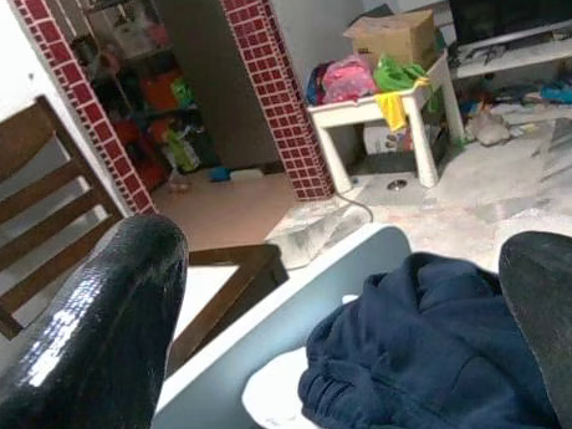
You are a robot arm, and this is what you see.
Can you tell me whether the navy garment near (x=437, y=392) or the spot at (x=220, y=402) is closer to the camera?
=> The navy garment near (x=437, y=392).
How far is the navy garment near (x=437, y=392) to the spot at (x=187, y=401)?
=> 10.8 in.
please estimate depth for the spot at (x=401, y=368)
=> 12.0 in.
Find which of the spot at (x=312, y=382) and the spot at (x=187, y=401) lies farther from the camera.
=> The spot at (x=187, y=401).
